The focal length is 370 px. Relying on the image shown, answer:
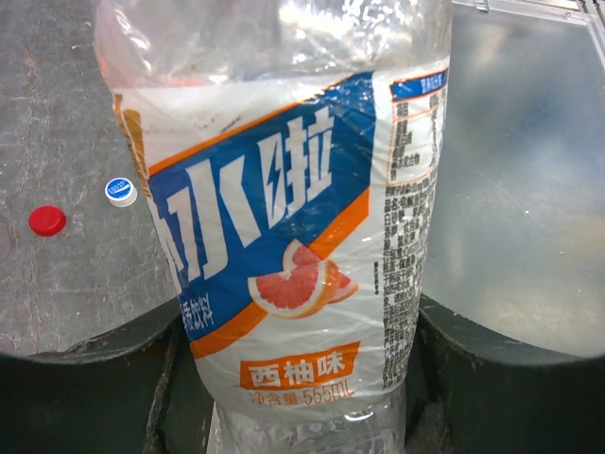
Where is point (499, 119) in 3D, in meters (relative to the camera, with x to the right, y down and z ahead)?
(0.286, -0.162, 0.549)

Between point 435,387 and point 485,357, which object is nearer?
point 485,357

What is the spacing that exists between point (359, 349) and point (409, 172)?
1.48 inches

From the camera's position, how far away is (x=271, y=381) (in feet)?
0.255

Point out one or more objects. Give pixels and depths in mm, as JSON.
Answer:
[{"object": "small red ribbed cap", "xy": [47, 220], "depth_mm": 380}, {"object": "blue-and-orange grapefruit label", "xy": [293, 236], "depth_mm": 65}]

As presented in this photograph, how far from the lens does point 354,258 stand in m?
0.068

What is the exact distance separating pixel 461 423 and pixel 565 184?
565 mm

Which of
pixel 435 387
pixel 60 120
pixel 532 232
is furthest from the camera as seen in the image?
pixel 532 232

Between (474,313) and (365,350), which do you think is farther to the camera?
(474,313)

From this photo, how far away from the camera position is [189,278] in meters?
0.072

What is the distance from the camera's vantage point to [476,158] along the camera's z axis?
1.676 ft

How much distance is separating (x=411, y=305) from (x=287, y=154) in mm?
44

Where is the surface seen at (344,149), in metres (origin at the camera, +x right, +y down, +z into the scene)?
(0.006, -0.013, 0.060)

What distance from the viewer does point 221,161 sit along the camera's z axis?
0.061 metres

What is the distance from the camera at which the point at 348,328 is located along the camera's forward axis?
0.074 meters

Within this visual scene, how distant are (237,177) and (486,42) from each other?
71.1 centimetres

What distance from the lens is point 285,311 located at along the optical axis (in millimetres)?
70

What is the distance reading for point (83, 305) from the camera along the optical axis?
36.3cm
